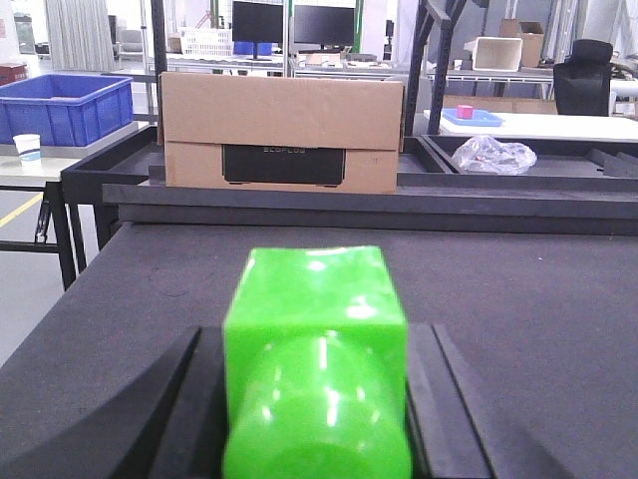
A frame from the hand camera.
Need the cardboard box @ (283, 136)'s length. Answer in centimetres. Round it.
Estimated 45 centimetres.
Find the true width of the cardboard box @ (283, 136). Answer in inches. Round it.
Somewhere near 8 inches.
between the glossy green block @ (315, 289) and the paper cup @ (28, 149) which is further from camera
The paper cup is deeper.
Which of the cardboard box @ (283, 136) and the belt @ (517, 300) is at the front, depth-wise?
The belt.
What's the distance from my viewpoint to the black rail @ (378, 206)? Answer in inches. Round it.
38 inches.
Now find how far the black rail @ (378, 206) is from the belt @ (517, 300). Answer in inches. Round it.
~12 inches
